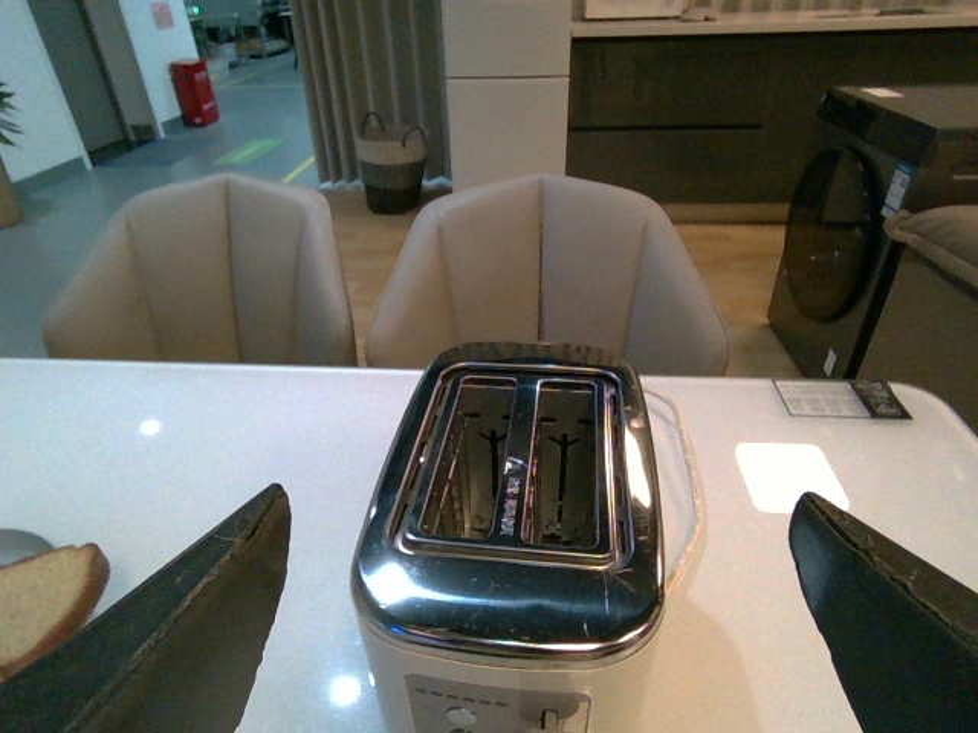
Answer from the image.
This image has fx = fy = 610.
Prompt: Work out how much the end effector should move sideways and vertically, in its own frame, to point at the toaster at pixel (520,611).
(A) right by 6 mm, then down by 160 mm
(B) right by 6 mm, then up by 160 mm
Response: (A)

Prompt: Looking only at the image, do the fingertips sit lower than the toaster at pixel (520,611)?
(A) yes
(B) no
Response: (B)

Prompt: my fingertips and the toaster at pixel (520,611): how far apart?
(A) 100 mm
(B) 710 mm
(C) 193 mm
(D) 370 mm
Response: (C)

